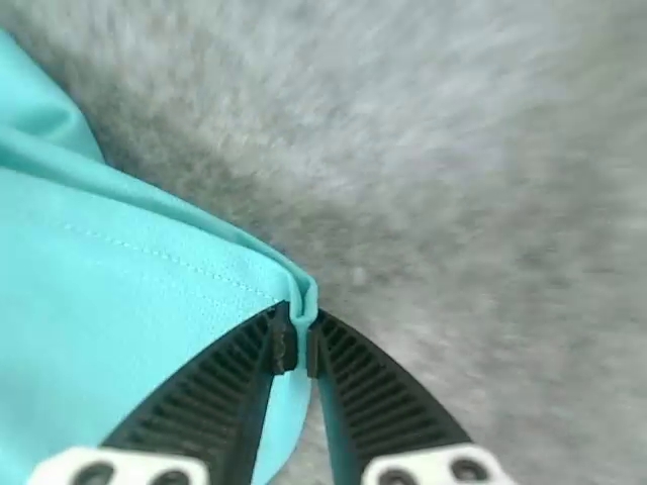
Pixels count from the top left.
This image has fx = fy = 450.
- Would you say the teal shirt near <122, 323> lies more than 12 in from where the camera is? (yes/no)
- No.
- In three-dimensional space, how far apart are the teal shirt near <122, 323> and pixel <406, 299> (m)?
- Somewhere around 0.097 m.
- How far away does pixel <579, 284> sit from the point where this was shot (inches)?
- I'd estimate 6.5 in.
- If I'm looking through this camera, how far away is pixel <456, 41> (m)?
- It's 0.137 m away.
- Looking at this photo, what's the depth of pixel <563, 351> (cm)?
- Somewhere near 17.4 cm.
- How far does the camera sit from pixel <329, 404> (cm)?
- Somewhere near 10.0 cm.
